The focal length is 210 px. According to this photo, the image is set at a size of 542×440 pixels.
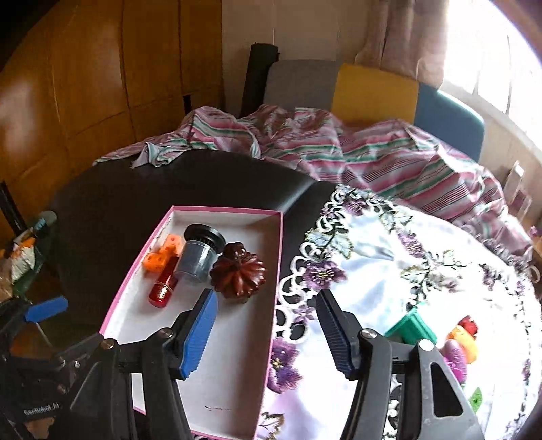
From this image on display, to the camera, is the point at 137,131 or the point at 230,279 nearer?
the point at 230,279

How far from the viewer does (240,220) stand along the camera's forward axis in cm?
33.2

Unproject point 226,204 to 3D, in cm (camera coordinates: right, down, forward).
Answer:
(-7.8, -6.3, 39.8)

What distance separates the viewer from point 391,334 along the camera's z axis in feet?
0.651

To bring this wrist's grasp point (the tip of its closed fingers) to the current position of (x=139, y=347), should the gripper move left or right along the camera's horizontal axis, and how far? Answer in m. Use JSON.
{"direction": "left", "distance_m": 0.055}

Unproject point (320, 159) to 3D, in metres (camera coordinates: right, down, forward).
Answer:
(0.164, -0.233, 0.589)

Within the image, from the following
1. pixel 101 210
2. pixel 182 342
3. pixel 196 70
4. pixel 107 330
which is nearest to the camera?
pixel 182 342

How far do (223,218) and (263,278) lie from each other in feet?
0.471

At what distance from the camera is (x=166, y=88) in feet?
2.865

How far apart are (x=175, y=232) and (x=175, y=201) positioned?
110mm

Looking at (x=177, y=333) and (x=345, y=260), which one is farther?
(x=345, y=260)

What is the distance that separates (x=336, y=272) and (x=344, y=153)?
51.0 centimetres

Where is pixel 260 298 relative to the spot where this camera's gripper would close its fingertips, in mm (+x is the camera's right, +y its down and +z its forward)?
(-8, 38, 113)

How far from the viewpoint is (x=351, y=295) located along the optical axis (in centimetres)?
24.9

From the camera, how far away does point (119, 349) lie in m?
0.061

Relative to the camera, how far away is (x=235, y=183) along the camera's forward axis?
0.455 m

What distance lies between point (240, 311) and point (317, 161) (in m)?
0.510

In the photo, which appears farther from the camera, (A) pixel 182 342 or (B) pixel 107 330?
(B) pixel 107 330

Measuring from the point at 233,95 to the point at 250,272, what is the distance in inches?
60.17

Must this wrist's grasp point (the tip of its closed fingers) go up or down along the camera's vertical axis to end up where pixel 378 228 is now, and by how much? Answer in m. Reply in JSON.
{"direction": "up", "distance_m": 0.051}

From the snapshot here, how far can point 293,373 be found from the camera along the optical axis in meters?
0.180

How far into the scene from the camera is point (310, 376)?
0.579ft

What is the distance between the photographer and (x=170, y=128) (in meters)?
1.048

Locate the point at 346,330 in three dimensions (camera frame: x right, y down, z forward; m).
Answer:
(0.034, 0.040, 0.078)

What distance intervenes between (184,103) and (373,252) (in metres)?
1.327

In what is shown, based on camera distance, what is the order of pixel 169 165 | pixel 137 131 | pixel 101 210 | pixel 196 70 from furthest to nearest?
pixel 196 70
pixel 137 131
pixel 169 165
pixel 101 210

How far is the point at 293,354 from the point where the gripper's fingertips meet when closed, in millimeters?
114
